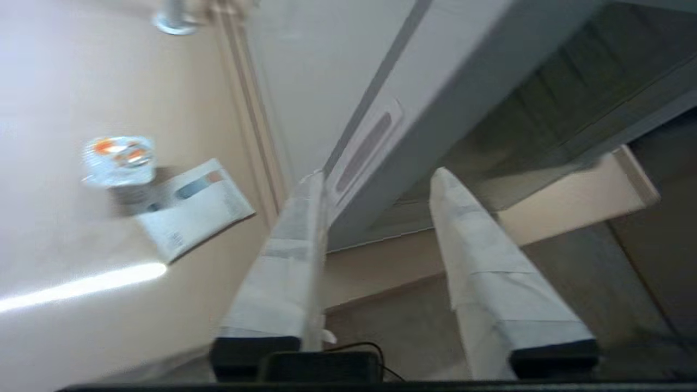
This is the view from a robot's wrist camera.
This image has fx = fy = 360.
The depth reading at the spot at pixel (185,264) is 431 mm.
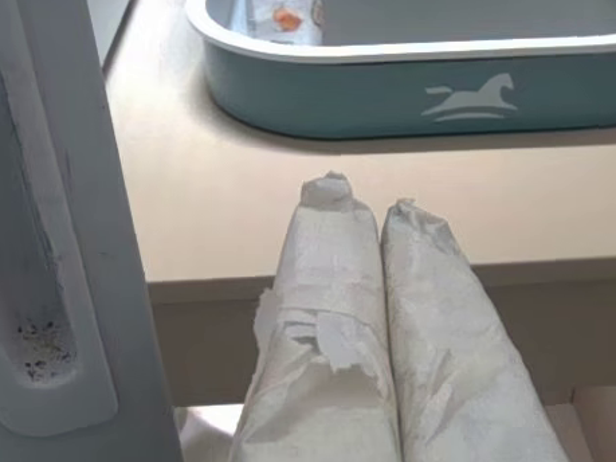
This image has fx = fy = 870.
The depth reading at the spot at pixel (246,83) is 553 mm.
